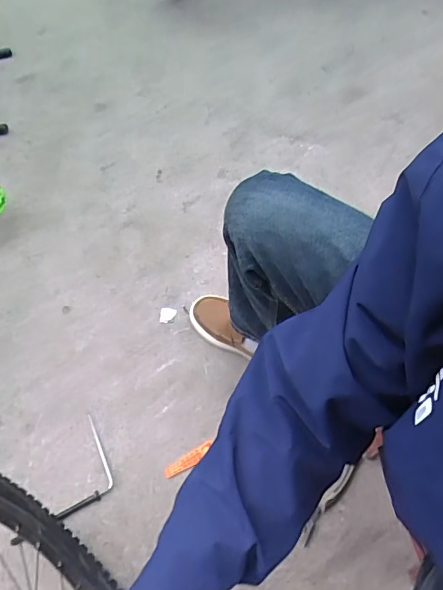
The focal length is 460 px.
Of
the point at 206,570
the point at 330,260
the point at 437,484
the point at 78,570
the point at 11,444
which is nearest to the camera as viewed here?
the point at 437,484

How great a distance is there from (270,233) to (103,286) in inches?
26.39

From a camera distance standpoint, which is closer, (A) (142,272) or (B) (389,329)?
(B) (389,329)

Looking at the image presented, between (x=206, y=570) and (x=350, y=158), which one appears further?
(x=350, y=158)

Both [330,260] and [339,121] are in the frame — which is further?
[339,121]

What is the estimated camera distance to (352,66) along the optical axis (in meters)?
1.24

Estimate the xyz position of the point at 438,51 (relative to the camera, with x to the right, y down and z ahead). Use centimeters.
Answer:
(59.3, -66.7, 122.7)

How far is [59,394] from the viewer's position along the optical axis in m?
1.00

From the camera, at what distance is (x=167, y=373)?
0.99 meters

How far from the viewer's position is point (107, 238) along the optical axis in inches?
45.23

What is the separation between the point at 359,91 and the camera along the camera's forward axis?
120.5 centimetres

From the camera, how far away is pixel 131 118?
126.2 centimetres

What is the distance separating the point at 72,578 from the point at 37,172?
974 millimetres

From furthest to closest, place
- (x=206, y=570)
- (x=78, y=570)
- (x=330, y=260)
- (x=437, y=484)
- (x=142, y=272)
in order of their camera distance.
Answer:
(x=142, y=272)
(x=78, y=570)
(x=330, y=260)
(x=206, y=570)
(x=437, y=484)

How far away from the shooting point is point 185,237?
1.13 metres

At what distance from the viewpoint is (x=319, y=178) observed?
111.7 cm

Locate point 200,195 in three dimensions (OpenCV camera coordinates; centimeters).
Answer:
(-5.4, -25.5, 116.7)

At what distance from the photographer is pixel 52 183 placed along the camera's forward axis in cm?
123.9

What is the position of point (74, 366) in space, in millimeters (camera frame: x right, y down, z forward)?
(-321, 157, 1015)

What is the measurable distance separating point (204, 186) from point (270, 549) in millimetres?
920

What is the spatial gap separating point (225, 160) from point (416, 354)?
0.99 meters

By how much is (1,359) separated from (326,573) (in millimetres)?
789

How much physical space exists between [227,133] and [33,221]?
21.83 inches
